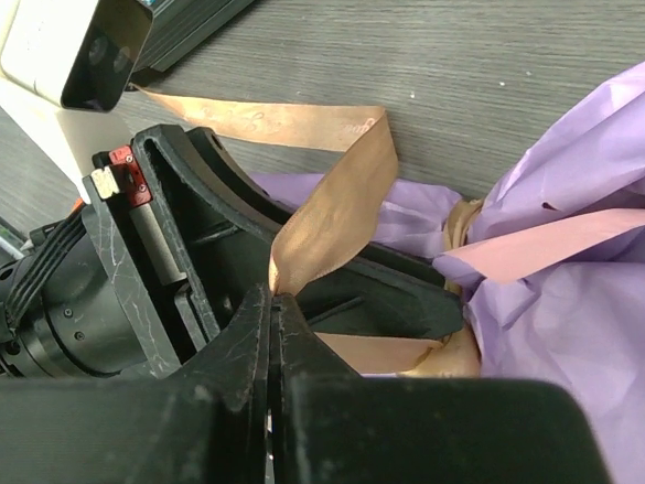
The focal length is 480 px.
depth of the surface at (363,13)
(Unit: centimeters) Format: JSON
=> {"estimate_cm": 28.0}
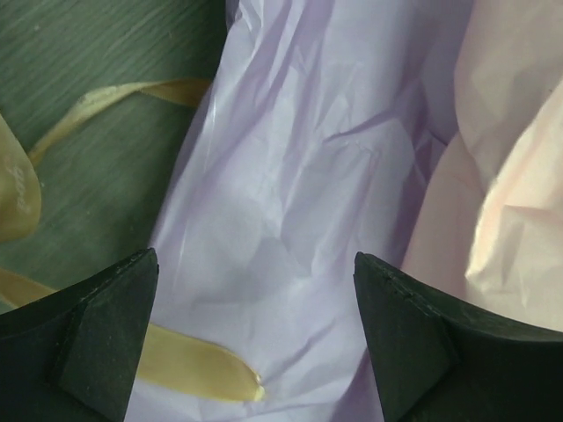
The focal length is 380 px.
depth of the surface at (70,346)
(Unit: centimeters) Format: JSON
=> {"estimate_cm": 8.0}
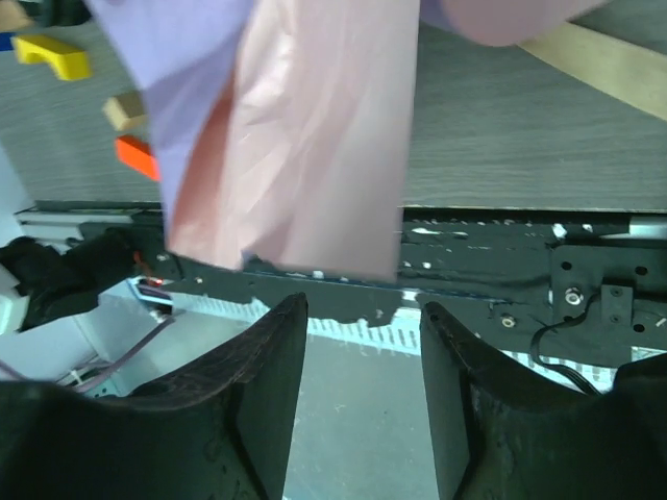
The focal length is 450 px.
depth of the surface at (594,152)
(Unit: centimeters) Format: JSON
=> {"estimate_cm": 23.9}
